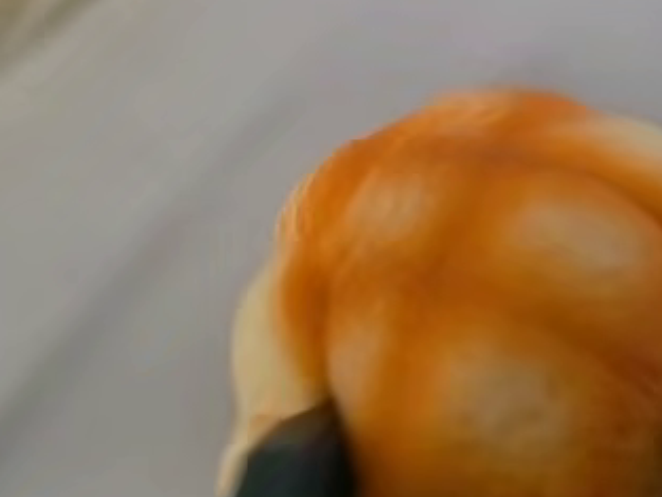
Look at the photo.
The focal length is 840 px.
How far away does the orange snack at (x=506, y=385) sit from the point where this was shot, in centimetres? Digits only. 7.5
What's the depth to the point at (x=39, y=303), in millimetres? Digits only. 130
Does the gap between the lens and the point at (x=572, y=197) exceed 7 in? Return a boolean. False
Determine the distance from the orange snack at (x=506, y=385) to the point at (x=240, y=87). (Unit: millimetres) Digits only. 92
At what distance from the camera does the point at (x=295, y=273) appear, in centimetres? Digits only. 9.1
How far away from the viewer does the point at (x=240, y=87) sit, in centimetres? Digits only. 15.2
